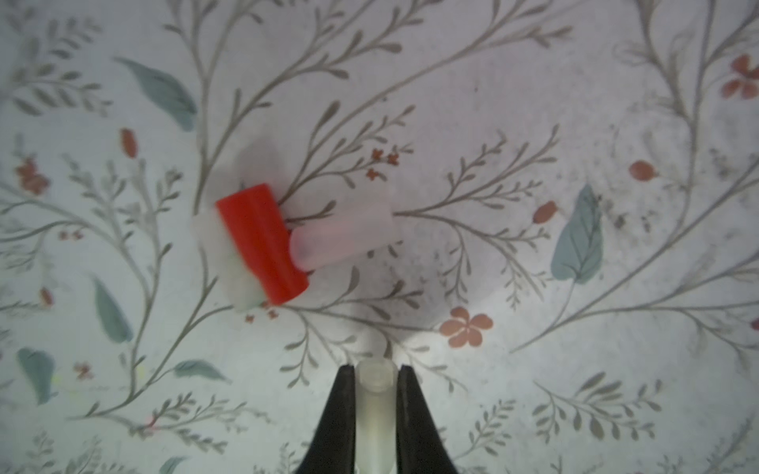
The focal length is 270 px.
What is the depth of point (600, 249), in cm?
9.2
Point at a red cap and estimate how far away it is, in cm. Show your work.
Pixel: (249, 209)
Opposite edges: (241, 256), (288, 233)
Apparent span = √((288 − 241)² + (256 − 233)²) = 52 px
Physical span ≈ 1.7 cm
Distance = focal length × physical span ÷ apparent span = 270 × 1.7 ÷ 52 = 8.8 cm
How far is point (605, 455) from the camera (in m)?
0.11
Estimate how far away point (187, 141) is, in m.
0.10
